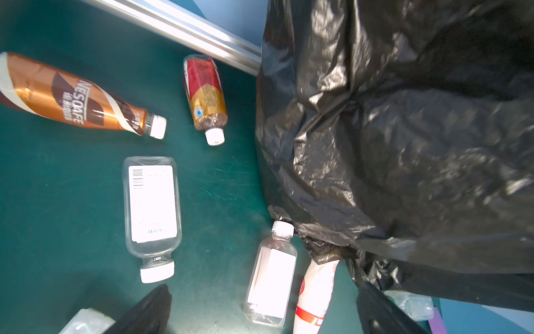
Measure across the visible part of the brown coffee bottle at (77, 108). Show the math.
Actual size ≈ 5.4 cm
Edge pixels: (72, 124), (87, 80)
Size in pixels = √((87 − 72)² + (124 − 80)²) = 46 px
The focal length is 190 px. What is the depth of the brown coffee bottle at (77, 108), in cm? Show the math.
Depth = focal length × actual size ÷ size in pixels = 190 × 5.4 ÷ 46 = 22.3 cm
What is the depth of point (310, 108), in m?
0.156
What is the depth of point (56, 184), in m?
0.243
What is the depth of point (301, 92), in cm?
14.6
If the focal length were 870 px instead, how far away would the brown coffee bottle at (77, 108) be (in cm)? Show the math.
Depth = focal length × actual size ÷ size in pixels = 870 × 5.4 ÷ 46 = 102.1 cm
